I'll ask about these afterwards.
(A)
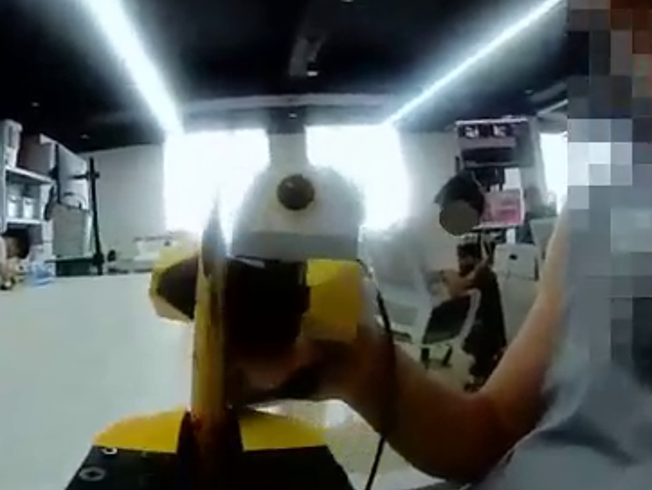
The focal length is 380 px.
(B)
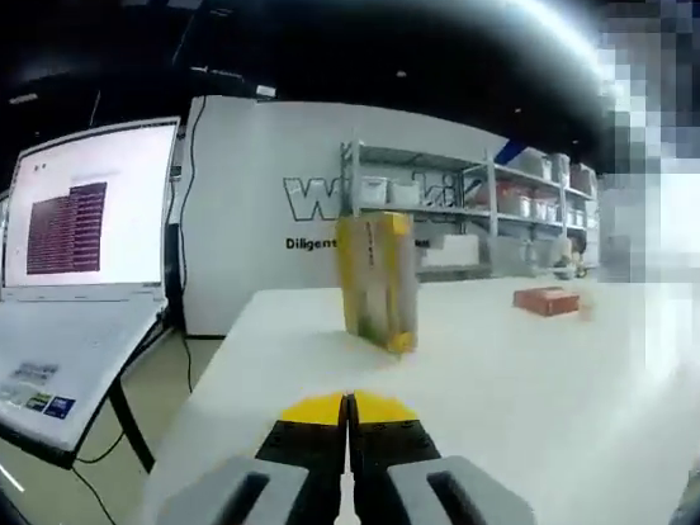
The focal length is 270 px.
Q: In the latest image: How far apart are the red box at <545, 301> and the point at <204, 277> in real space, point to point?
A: 9.0 ft
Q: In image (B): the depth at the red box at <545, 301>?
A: 2.0 ft
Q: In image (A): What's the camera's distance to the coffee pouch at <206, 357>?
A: 0.3 ft
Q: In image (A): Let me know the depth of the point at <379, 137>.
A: 18.3 ft
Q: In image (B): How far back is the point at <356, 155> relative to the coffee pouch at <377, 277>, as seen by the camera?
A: 5.6 ft
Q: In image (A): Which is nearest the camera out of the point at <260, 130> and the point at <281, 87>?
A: The point at <281, 87>
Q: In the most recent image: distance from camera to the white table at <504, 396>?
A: 0.9 ft
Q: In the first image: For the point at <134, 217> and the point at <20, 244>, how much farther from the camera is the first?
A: 8.2 ft
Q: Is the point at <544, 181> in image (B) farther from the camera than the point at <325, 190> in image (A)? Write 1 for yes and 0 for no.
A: 1
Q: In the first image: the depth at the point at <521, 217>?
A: 8.3 ft
